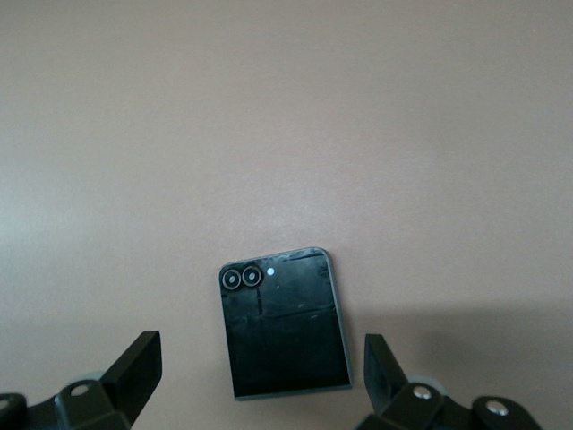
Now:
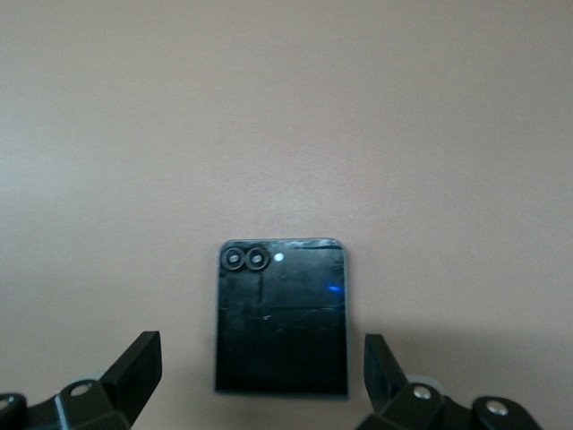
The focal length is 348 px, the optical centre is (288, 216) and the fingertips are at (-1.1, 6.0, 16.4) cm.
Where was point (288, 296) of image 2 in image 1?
[284, 305]
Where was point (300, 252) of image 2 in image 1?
[288, 263]
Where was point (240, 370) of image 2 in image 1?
[253, 377]
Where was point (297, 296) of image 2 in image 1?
[292, 303]
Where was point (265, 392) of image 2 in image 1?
[278, 392]
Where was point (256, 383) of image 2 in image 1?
[269, 386]
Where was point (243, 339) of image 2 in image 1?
[251, 349]
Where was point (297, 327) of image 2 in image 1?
[296, 330]
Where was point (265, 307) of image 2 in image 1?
[265, 318]
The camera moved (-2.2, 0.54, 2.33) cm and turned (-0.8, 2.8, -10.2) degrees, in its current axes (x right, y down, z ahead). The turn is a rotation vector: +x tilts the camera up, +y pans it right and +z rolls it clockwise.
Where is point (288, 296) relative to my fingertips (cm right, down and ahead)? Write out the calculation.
Match in image 1: (284, 305)
Lens distortion: small
With the camera's turn undone = (284, 305) rotated by (0.8, -2.8, 10.2) degrees = (252, 296)
Parallax in x = 252 - 288 = -36 px
Pixels from centre = 252 - 288 = -36 px
Depth = (focal length * move right - pixels from centre * move ahead) / parallax = (348 * (-2.2) - (-36) * 2.33) / (-36) = (-765.6 - (-83.88)) / (-36) = -681.72 / (-36) = 18.9 cm
Right of the camera = (x - centre x) * depth / focal length = (288 - 288) * 18.9 / 348 = 0.0 cm
Down from the camera = (y - centre y) * depth / focal length = (296 - 216) * 18.9 / 348 = 4.3 cm
From the fingertips = (right, down, depth) - fingertips = (0.0, 4.3, 18.9) - (-1.1, 6.0, 16.4) = (1.1, -1.7, 2.5) cm
If I closed now, would that point be between the fingertips? no
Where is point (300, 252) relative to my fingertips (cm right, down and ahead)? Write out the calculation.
Match in image 1: (288, 263)
Lens distortion: small
With the camera's turn undone = (288, 263) rotated by (0.8, -2.8, 10.2) degrees = (263, 256)
Parallax in x = 263 - 300 = -37 px
Pixels from centre = 263 - 288 = -25 px
Depth = (focal length * move right - pixels from centre * move ahead) / parallax = (348 * (-2.2) - (-25) * 2.33) / (-37) = (-765.6 - (-58.25)) / (-37) = -707.35 / (-37) = 19.1 cm
Right of the camera = (x - centre x) * depth / focal length = (300 - 288) * 19.1 / 348 = 0.7 cm
Down from the camera = (y - centre y) * depth / focal length = (252 - 216) * 19.1 / 348 = 2.0 cm
From the fingertips = (right, down, depth) - fingertips = (0.7, 2.0, 19.1) - (-1.1, 6.0, 16.4) = (1.8, -4.0, 2.7) cm
If I closed now, would that point be between the fingertips? no
